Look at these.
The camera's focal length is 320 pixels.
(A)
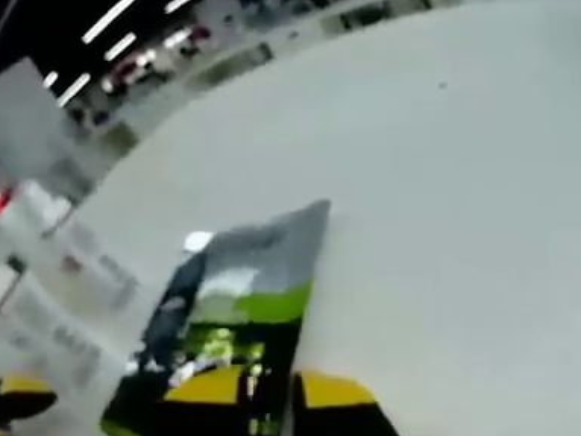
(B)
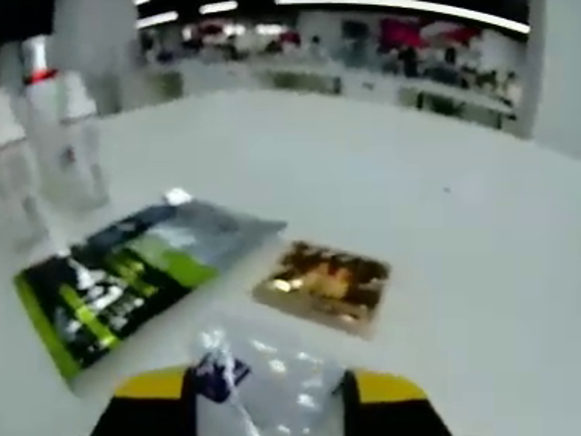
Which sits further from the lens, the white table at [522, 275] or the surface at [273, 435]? the white table at [522, 275]
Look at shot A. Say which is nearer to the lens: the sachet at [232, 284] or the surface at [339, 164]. The sachet at [232, 284] is the nearer one.
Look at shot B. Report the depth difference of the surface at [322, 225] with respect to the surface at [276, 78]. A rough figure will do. Looks like -2.36 metres.
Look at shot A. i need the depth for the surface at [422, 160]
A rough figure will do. About 0.20 metres from the camera.
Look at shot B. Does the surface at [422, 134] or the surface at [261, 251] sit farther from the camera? the surface at [422, 134]
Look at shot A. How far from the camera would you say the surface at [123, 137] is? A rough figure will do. Depth: 2.94 metres.
